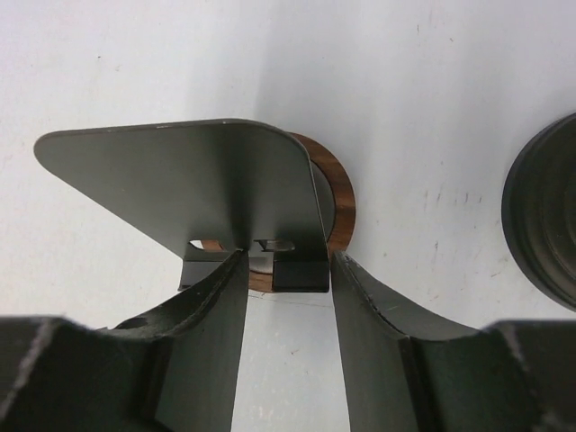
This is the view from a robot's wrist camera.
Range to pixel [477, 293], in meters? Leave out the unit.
0.189
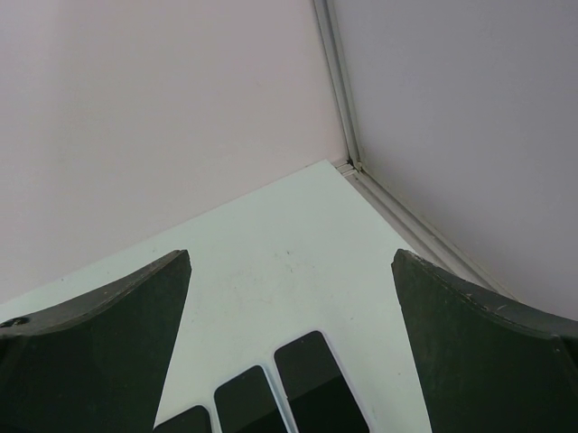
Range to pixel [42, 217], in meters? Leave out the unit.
0.674
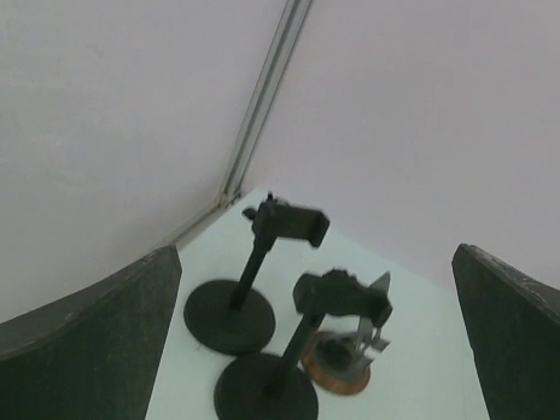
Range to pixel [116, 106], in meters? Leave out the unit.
0.445
